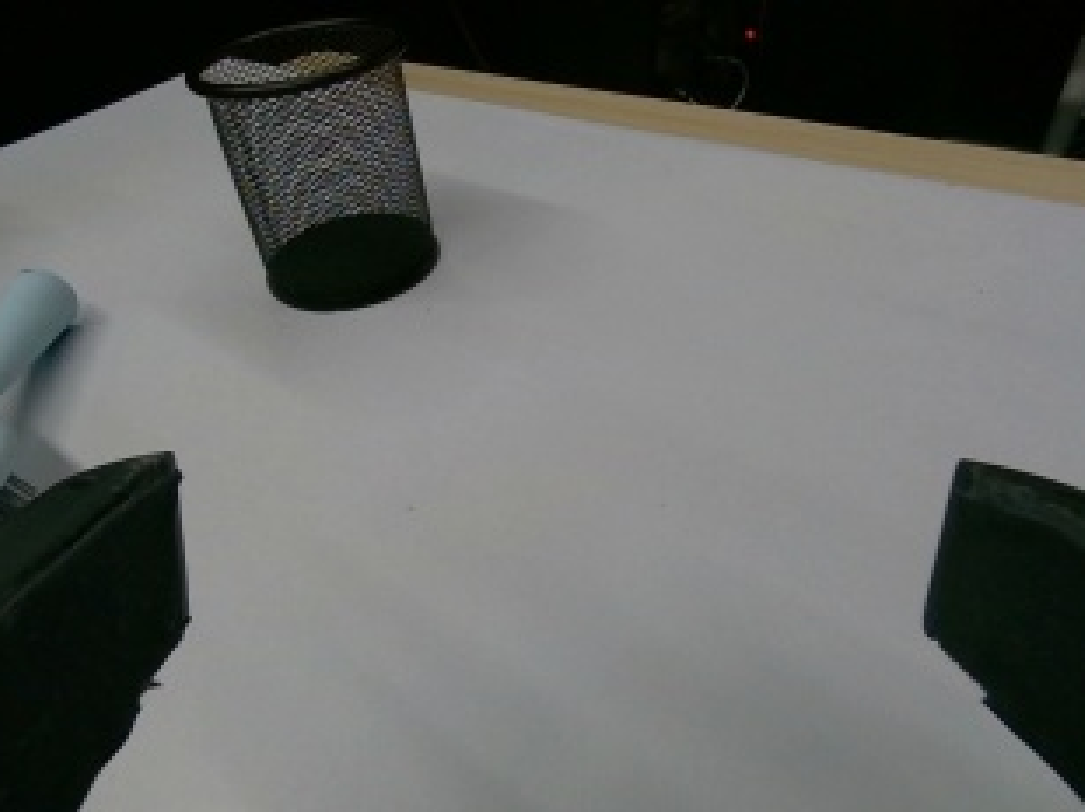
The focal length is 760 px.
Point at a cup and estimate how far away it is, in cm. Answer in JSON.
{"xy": [302, 85], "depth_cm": 27.3}
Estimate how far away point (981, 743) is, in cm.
16.5
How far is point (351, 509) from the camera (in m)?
0.247
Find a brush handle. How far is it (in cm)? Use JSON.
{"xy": [33, 313], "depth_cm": 32.5}
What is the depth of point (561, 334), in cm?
30.1
